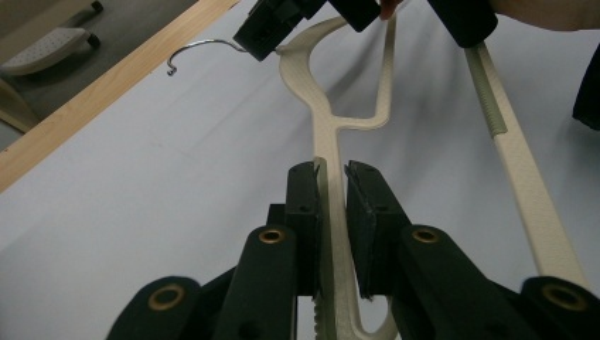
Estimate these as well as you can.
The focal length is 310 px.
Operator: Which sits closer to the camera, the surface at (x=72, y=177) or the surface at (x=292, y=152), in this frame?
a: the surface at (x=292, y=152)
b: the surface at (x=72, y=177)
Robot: a: the surface at (x=292, y=152)
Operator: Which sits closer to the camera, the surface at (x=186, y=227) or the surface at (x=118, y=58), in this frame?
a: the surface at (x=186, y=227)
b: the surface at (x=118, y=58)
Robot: a: the surface at (x=186, y=227)
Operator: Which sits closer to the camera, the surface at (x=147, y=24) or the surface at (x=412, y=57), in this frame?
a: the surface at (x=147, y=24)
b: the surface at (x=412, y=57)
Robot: b: the surface at (x=412, y=57)
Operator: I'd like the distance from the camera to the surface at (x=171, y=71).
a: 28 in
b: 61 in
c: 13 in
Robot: c: 13 in
